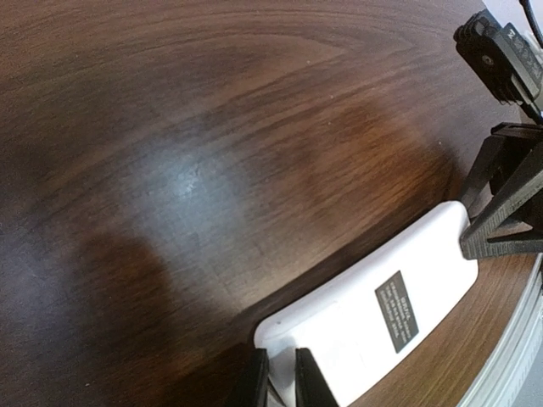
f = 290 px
The remote control never gets reached by a sideways scan starting at the image centre if the scan goes which way, left or right?
1: right 2: left
Answer: 2
If the centre marker had to be moved to sit on the remote control, should the marker go right or left?
1: left 2: right
Answer: 2
